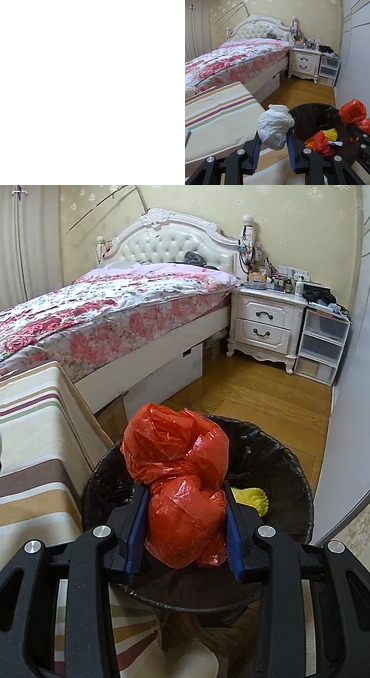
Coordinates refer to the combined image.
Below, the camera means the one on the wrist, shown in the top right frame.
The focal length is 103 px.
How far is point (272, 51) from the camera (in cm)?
106.7
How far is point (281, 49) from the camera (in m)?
1.248
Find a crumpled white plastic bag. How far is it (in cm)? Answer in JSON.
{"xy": [275, 126], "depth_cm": 9.9}
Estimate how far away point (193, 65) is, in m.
0.789
